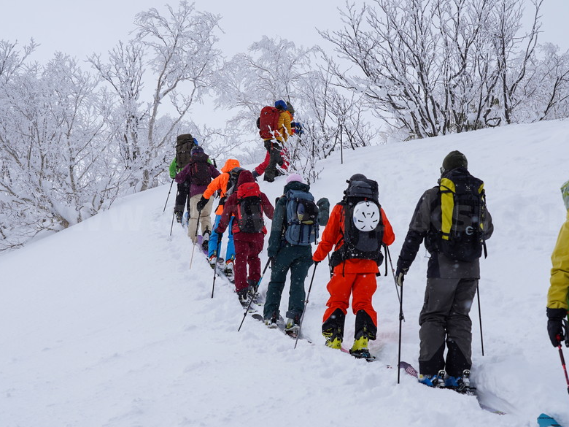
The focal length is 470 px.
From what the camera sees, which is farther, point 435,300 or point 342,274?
point 342,274

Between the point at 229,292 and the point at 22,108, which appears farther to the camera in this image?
the point at 22,108

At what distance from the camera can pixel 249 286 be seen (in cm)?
652

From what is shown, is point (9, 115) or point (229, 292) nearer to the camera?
point (229, 292)

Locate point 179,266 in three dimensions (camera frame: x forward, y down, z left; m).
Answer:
(8.09, 0.92, 1.81)

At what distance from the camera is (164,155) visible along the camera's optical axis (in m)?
16.1

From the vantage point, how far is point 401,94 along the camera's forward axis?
1418cm

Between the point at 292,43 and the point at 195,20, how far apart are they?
3.64m

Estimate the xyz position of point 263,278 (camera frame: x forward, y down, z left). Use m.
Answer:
(7.45, 1.04, 0.33)

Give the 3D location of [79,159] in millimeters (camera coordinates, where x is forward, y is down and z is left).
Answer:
(14029, -1587, 6017)

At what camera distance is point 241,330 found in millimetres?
5561

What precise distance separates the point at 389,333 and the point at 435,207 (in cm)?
189

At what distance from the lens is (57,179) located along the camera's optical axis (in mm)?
13398

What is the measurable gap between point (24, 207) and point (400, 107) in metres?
11.5

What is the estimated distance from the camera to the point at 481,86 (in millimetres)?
13686

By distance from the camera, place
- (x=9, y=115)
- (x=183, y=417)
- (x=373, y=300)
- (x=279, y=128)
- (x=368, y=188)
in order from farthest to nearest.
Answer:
(x=9, y=115) → (x=279, y=128) → (x=373, y=300) → (x=368, y=188) → (x=183, y=417)

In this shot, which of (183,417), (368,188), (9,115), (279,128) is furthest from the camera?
(9,115)

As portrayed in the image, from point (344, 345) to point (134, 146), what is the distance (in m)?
12.0

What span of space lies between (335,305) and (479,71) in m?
11.5

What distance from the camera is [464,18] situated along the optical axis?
44.9 feet

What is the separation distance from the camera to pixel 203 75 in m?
16.0

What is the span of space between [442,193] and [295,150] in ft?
22.9

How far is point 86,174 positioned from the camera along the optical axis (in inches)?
565
